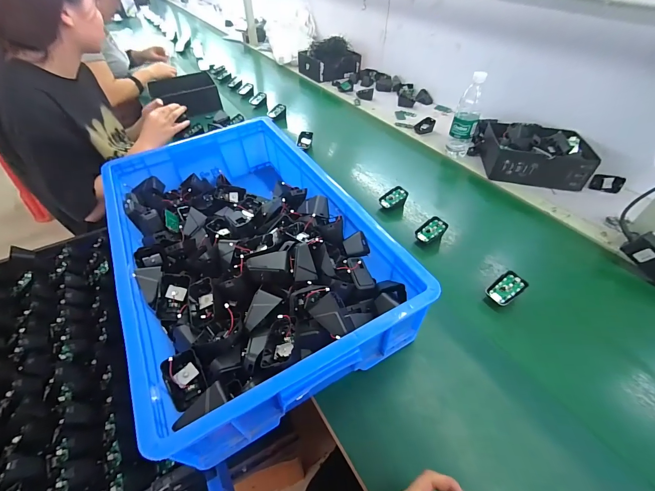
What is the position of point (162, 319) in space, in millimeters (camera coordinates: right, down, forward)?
(-255, 114, 472)

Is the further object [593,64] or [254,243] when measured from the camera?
[593,64]

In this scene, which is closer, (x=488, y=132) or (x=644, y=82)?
(x=644, y=82)

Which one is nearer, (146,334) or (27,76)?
(146,334)

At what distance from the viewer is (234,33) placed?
1.988 meters

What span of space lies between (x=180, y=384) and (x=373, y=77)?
1.437m

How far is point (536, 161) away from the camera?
79.1cm

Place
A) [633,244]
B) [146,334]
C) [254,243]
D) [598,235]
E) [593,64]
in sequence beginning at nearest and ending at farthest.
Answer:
[146,334] < [254,243] < [633,244] < [598,235] < [593,64]

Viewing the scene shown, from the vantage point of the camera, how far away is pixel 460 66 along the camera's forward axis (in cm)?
113.9

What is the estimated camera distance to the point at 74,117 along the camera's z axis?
73.6 centimetres

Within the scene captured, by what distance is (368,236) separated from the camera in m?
0.520

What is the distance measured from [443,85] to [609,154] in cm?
64.0

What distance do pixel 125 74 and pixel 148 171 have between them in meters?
0.864

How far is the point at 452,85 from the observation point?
3.903 ft

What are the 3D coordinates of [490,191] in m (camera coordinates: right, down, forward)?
(0.445, -0.147, 0.832)

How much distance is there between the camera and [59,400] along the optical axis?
0.512 metres

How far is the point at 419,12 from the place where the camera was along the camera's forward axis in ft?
3.848

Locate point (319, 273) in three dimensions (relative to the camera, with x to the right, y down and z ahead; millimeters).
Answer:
(-13, 45, 492)

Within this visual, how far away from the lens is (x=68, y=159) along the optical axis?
73.6 cm

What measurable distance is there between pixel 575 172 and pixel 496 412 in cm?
68.9

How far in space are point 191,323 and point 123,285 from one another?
11.1 cm

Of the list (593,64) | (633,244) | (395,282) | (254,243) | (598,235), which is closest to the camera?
(395,282)

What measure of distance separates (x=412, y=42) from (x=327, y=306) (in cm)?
127.4
